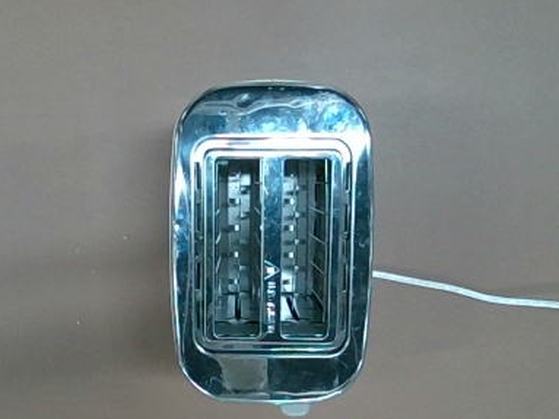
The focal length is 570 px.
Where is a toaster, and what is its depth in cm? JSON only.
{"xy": [275, 260], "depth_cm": 42.0}
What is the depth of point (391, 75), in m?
0.578
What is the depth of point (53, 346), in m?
0.621
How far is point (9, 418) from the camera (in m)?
0.631
